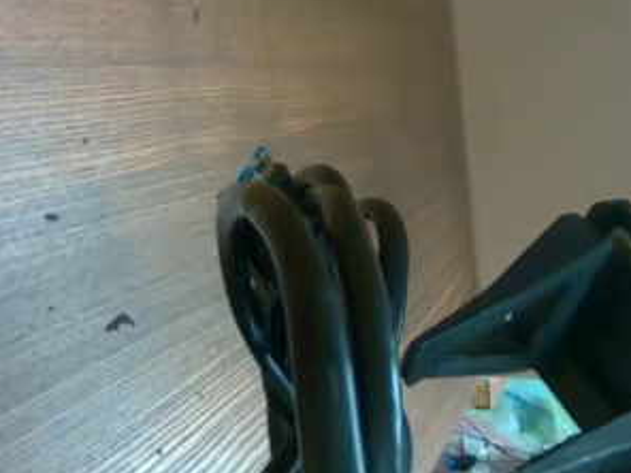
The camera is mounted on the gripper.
Input: How far is the point at (180, 41) from me, looking through this camera?
Output: 39.7 cm
Input: How far is the point at (429, 467) from me, looking through this camera?
Output: 74.9 cm
Input: How far is the point at (126, 425) from me, looking through this camera?
Output: 34.5 cm
Input: How far is the point at (363, 350) from me, looking through this camera?
Output: 7.5 cm
Input: How far is the point at (491, 73) from me, looking through this camera?
Output: 88.7 cm
Input: How far is the point at (235, 58) from me, looking through this camera?
Output: 44.5 cm
Input: the depth at the point at (574, 20)?
Output: 82.8 cm
Input: How far is the point at (180, 41) located from the point at (363, 350)?
Output: 35.3 cm
